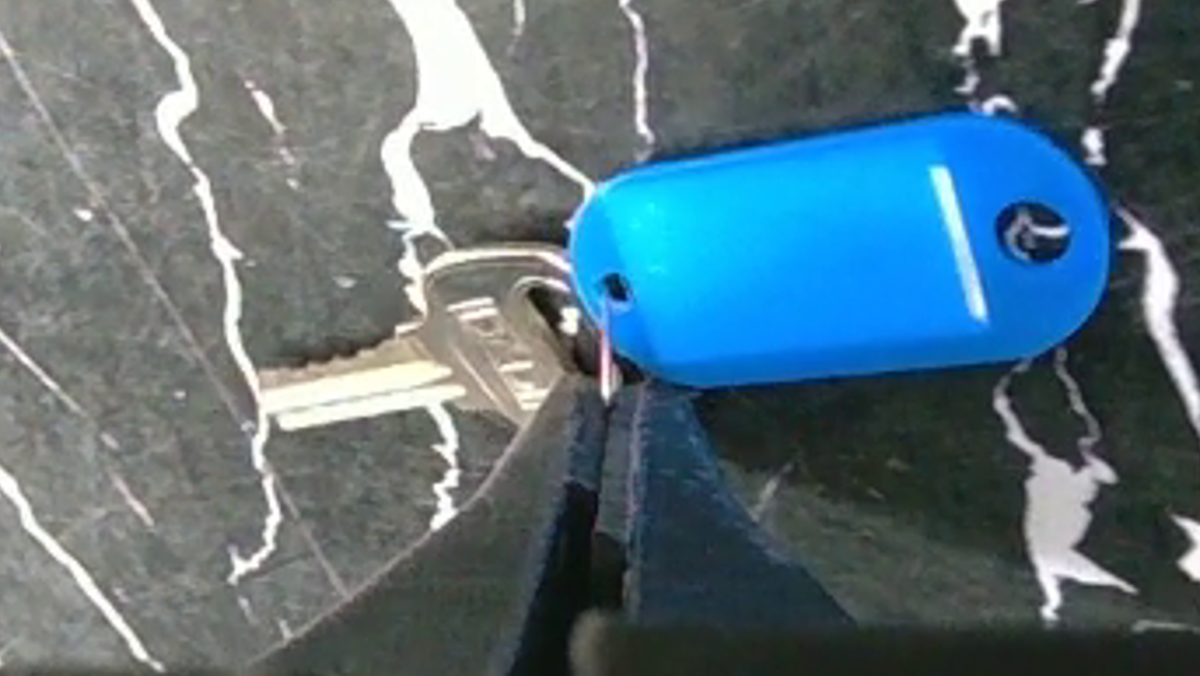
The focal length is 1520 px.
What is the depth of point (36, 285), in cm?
18.8
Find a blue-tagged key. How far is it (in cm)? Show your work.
Pixel: (879, 250)
Edge pixels: (830, 135), (850, 372)
Span in the image = √((850 − 830)² + (372 − 135)²) = 238 px
Real span ≈ 2.1 cm
Depth = focal length × real span / span in the image = 1520 × 2.1 / 238 = 13.4 cm
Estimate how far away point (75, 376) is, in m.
0.195
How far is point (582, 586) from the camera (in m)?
0.094
